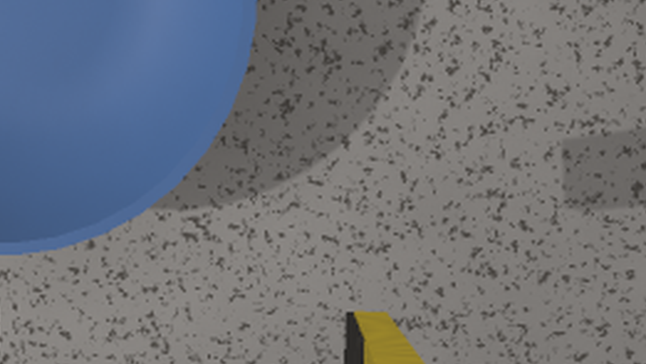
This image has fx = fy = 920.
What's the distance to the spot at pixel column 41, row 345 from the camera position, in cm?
24.3 cm
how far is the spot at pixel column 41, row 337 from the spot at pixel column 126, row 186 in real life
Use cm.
6.1 cm
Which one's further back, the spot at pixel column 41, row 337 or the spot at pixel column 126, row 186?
the spot at pixel column 41, row 337
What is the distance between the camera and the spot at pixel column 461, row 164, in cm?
23.4 cm
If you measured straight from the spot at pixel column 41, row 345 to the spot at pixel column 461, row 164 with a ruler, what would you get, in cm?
12.1 cm
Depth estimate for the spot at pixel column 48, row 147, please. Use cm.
22.0 cm
